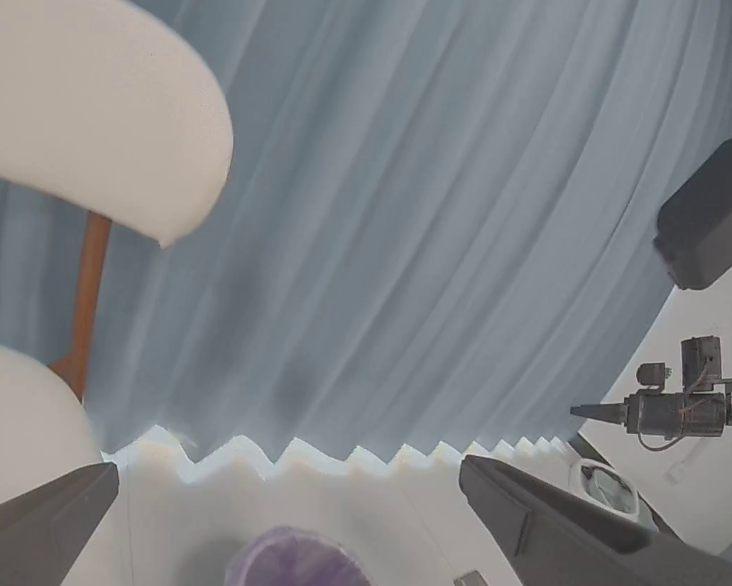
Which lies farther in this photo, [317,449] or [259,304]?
[317,449]

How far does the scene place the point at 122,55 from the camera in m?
0.21

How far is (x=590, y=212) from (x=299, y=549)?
1.10 meters

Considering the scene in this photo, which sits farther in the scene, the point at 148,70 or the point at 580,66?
the point at 580,66

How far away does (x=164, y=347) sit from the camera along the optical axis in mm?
618

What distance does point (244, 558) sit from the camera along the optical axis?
0.43 meters

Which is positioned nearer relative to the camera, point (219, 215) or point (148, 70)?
point (148, 70)

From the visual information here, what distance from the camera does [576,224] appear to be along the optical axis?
100.3cm

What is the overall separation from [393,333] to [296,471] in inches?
18.56

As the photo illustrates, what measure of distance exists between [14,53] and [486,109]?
2.353 ft

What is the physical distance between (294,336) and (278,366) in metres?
0.09

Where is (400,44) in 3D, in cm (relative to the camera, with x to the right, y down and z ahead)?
(6.9, -38.4, 51.1)

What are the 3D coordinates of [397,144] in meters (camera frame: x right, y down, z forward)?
(0.068, -0.287, 0.694)

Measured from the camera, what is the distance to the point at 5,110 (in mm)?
184

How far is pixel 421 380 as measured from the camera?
1049 millimetres

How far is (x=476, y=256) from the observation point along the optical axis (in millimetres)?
841

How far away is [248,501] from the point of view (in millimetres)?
780

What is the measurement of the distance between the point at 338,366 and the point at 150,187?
0.61m

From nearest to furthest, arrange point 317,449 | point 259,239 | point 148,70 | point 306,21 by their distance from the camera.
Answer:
point 148,70
point 306,21
point 259,239
point 317,449

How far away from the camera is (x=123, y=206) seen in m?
0.26

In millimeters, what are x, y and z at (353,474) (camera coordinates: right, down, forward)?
(-20, 547, 1054)

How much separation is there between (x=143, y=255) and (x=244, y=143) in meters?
0.24

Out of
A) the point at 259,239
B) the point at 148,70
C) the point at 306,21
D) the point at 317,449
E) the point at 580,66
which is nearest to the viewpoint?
the point at 148,70
